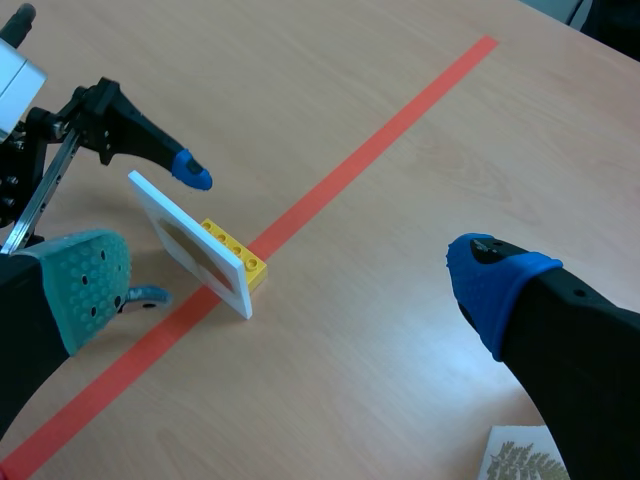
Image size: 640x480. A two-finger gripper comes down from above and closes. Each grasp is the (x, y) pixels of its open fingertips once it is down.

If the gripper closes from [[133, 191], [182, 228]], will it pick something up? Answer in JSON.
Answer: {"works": false, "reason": "finger_hits_object"}

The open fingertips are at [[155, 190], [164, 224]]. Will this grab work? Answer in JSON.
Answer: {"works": false, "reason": "finger_hits_object"}

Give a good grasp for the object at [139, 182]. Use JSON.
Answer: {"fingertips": [[163, 275], [219, 205]]}

